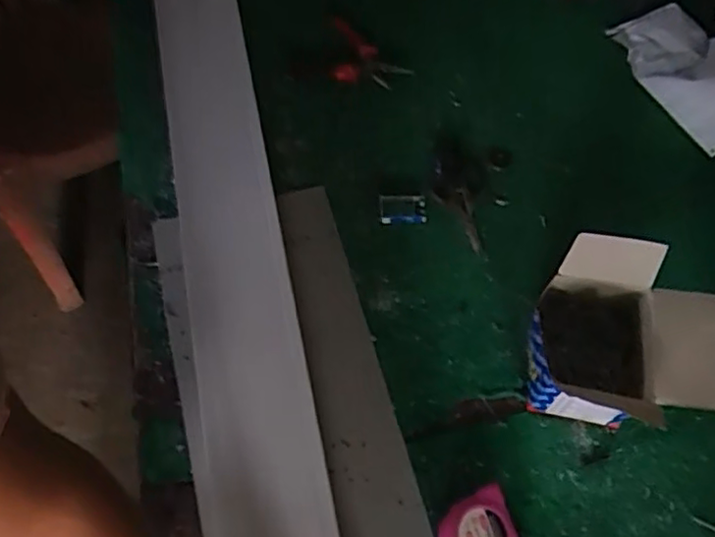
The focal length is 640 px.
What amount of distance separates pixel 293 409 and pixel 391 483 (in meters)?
0.117

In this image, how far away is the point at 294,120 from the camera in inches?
30.63

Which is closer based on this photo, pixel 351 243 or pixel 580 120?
pixel 351 243

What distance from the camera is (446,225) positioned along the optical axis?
73.4cm

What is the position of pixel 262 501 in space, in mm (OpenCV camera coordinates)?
(-84, 207, 569)

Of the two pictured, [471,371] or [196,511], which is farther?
[471,371]

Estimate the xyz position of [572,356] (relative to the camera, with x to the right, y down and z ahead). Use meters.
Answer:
(0.222, 0.091, 0.646)

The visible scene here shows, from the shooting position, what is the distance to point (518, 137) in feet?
2.592

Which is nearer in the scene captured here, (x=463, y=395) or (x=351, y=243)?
(x=463, y=395)

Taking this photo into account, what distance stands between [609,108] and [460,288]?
0.344m

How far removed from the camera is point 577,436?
622 millimetres

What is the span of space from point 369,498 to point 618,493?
0.237 m

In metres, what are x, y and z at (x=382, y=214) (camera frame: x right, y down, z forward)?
(0.029, -0.061, 0.736)

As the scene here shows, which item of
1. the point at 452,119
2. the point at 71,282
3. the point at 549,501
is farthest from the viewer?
the point at 71,282

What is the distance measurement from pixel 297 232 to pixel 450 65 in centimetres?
31.3

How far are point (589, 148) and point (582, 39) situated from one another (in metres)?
0.174

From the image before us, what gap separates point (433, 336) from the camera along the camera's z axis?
670 millimetres

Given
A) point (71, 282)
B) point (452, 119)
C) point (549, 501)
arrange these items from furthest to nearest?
point (71, 282)
point (452, 119)
point (549, 501)

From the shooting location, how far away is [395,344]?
2.188ft

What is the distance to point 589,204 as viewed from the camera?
757mm

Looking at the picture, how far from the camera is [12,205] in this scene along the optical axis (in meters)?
1.156

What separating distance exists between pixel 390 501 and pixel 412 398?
10.5 cm

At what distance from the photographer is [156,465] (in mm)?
614
